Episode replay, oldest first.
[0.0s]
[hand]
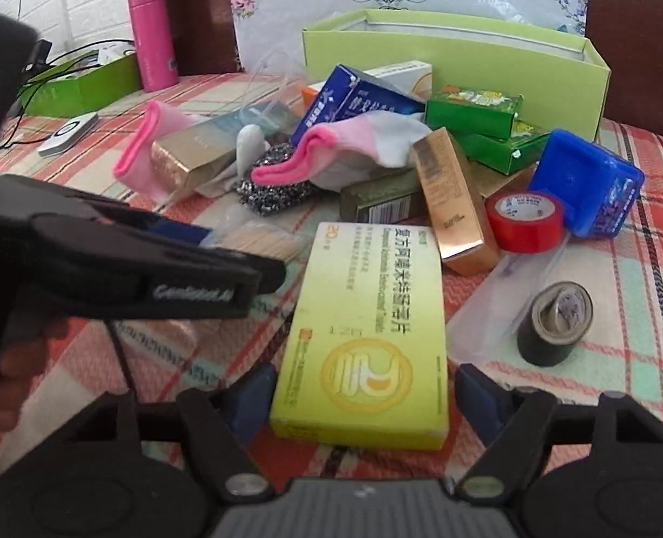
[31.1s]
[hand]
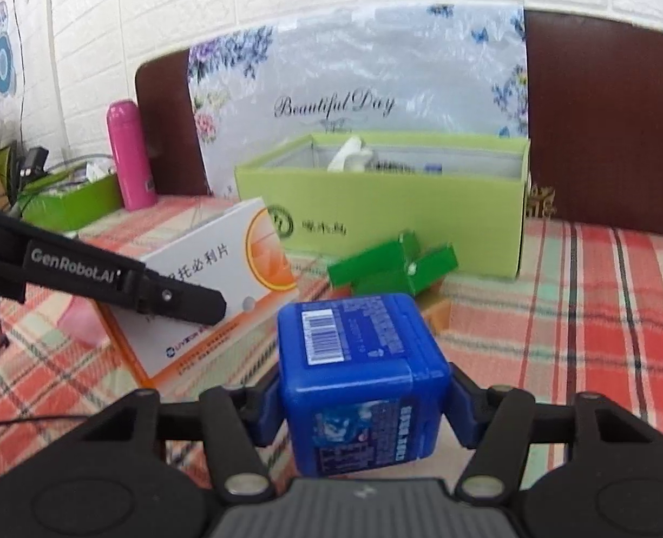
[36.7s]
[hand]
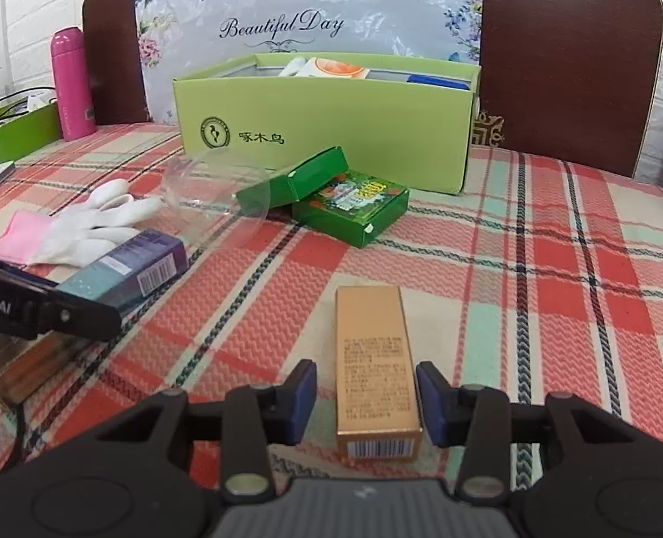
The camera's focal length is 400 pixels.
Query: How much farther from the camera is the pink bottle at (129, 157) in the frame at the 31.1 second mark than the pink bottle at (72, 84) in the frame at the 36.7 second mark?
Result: 10.6 centimetres
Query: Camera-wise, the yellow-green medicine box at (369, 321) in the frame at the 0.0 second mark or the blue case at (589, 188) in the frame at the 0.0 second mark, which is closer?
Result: the yellow-green medicine box
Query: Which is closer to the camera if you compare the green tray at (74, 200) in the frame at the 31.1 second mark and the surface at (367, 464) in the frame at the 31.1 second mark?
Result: the surface at (367, 464) in the frame at the 31.1 second mark
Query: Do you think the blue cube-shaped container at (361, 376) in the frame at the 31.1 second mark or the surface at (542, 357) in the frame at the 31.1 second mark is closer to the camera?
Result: the blue cube-shaped container at (361, 376) in the frame at the 31.1 second mark
